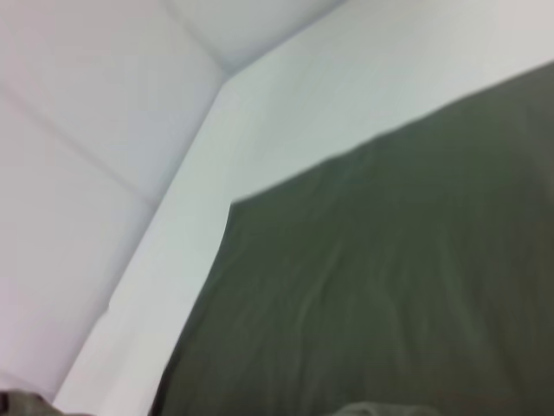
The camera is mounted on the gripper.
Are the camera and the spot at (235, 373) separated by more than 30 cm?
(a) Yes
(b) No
a
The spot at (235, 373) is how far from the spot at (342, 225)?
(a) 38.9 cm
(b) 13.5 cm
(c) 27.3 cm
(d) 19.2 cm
d
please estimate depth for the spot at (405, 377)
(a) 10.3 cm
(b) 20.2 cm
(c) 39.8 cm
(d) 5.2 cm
c
